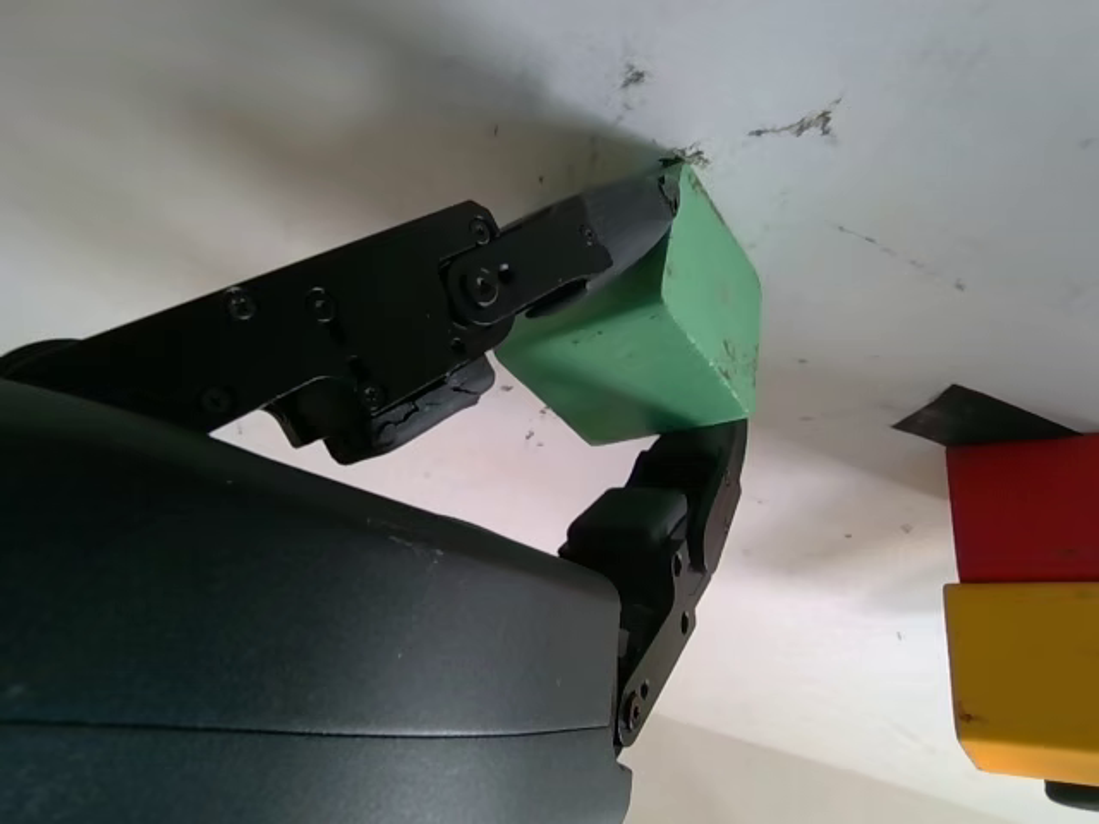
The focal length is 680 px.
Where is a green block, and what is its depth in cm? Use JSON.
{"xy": [655, 356], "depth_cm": 15.0}
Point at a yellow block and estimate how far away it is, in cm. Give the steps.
Pixel: (1024, 639)
Edge pixels: (1021, 584), (1021, 775)
Size in the image = 775 - 584 = 191 px
True size: about 5.3 cm
Distance = focal length * true size / size in the image = 680 * 5.3 / 191 = 18.9 cm
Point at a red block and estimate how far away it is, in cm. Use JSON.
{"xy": [1024, 498], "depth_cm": 20.7}
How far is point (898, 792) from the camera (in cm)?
64.2
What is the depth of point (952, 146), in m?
0.15
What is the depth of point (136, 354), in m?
0.07
